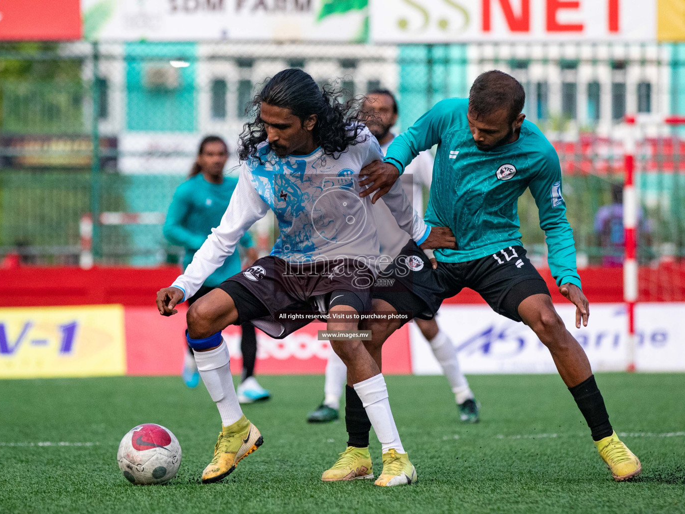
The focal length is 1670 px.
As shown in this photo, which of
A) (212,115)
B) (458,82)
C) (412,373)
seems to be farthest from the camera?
(212,115)

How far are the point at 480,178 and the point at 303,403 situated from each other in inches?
258

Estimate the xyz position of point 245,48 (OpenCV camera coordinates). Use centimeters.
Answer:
(-151, -326, 2614)

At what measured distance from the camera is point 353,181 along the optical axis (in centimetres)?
805

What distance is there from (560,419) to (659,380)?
5.74m

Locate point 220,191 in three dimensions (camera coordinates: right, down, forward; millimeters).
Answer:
(-1086, -583, 14899)

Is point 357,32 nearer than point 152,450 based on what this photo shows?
No

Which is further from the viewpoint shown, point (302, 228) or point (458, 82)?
point (458, 82)

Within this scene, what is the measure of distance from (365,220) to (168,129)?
20.6 m

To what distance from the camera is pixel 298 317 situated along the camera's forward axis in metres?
8.21

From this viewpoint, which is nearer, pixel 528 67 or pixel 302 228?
pixel 302 228

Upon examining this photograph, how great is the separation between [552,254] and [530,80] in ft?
51.7

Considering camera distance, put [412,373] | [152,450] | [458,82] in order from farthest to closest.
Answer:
[458,82], [412,373], [152,450]

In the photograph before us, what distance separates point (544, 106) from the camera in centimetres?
2464

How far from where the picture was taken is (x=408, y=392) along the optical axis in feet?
52.2

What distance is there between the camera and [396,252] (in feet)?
39.3

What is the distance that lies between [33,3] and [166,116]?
5.82 metres

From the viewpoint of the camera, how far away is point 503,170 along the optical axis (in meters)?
8.26

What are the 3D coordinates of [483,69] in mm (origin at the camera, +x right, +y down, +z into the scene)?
(1946, -2602, 23171)

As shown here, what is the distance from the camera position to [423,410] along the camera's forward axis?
13554 millimetres

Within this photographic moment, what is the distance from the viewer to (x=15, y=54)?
76.6 feet

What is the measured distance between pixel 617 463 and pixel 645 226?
16048mm

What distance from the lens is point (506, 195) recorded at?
27.6 feet
